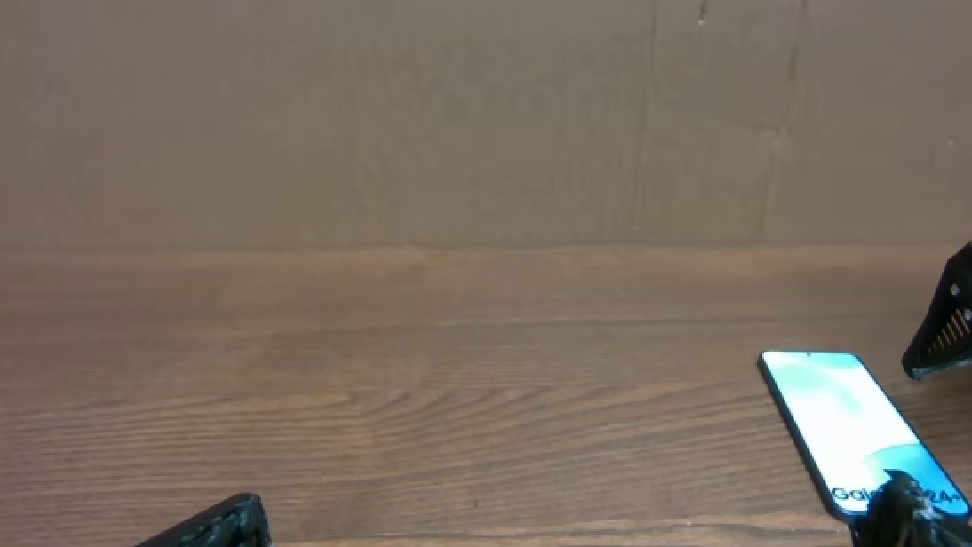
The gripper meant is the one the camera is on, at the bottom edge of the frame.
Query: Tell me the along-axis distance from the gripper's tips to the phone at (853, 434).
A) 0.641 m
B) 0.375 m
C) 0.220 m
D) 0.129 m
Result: C) 0.220 m
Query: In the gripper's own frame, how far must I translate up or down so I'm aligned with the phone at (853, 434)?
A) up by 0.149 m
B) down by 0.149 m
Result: B) down by 0.149 m
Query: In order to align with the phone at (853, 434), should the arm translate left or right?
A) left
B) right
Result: B) right
